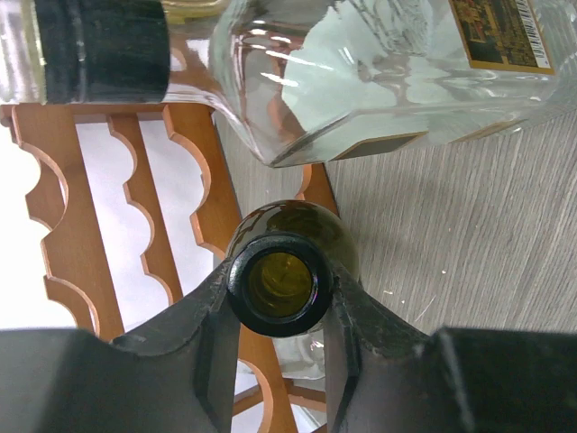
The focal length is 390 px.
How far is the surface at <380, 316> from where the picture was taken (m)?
0.089
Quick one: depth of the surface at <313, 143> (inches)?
5.1
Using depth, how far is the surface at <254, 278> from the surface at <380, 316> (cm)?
4.1
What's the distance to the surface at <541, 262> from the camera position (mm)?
252
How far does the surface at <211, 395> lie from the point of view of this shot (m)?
0.072
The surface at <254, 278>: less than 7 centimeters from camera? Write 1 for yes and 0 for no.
0
